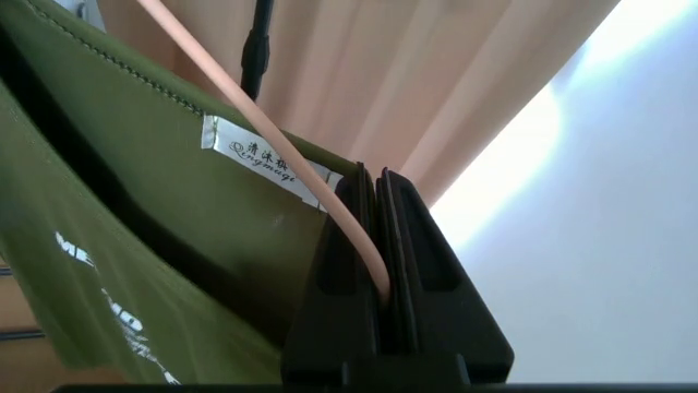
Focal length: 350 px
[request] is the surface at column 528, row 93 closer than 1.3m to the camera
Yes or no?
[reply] yes
